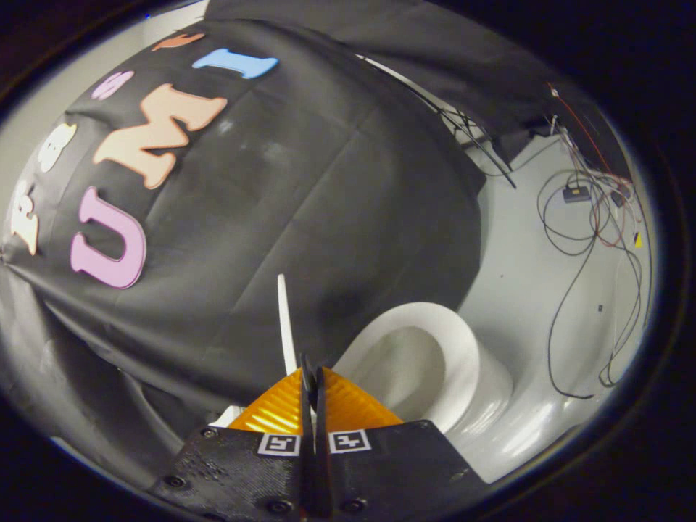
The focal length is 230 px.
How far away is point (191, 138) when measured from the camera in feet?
1.302

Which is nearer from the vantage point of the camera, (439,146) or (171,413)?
(171,413)

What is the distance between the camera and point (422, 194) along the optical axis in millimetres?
578

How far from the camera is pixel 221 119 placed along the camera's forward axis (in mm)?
407

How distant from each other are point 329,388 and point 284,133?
569 millimetres

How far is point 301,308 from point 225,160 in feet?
1.450

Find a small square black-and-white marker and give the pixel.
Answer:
[279, 444]

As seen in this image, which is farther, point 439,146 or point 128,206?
point 439,146

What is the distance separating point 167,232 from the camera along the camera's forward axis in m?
0.431

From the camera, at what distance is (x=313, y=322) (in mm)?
539

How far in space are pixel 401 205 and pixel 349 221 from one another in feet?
0.474

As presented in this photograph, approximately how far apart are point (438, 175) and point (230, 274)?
24.86 inches

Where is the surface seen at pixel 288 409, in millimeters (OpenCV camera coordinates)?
(-25, 79, 83)

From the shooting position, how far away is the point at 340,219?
0.523m

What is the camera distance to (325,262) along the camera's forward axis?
0.528 meters

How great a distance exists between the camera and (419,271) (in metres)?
0.596

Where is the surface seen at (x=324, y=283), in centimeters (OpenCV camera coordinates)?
(-5.4, 5.8, 53.4)
